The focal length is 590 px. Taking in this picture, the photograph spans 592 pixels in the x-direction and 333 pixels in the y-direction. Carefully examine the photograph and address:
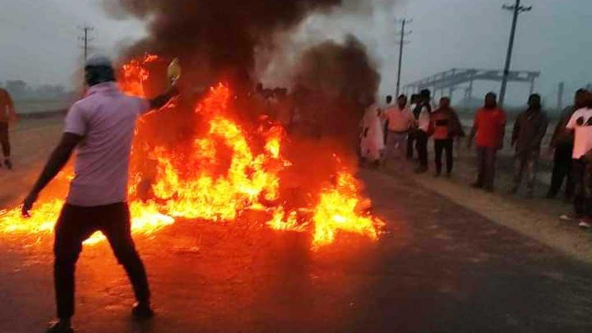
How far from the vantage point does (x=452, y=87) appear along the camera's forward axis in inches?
2435

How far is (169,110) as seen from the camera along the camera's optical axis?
941 cm

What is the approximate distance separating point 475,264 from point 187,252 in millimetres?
2857

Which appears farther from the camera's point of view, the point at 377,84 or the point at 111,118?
the point at 377,84

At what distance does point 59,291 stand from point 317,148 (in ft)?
31.2

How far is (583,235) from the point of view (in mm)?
7453

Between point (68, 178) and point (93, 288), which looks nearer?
point (93, 288)

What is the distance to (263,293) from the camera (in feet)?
15.3

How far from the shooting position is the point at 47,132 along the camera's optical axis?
24.1 m

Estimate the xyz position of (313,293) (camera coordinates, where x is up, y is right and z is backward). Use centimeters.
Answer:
(-102, 14, -469)

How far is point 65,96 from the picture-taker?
37.5 ft

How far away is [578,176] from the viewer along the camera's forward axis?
900 cm

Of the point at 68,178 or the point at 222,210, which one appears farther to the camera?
the point at 68,178

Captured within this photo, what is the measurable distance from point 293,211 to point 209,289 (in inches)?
119

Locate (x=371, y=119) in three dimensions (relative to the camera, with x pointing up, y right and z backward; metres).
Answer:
(1.12, 1.80, -13.95)

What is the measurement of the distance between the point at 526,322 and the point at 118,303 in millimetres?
3014

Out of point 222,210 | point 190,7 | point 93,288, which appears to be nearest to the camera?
point 93,288

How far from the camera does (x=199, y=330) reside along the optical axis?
389 centimetres

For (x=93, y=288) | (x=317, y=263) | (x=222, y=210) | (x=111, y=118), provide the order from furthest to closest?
(x=222, y=210), (x=317, y=263), (x=93, y=288), (x=111, y=118)

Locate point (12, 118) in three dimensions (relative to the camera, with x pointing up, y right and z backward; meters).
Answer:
(0.97, -5.69, -11.74)

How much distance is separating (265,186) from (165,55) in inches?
111

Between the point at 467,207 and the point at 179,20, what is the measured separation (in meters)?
5.42

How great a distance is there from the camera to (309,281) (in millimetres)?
4992
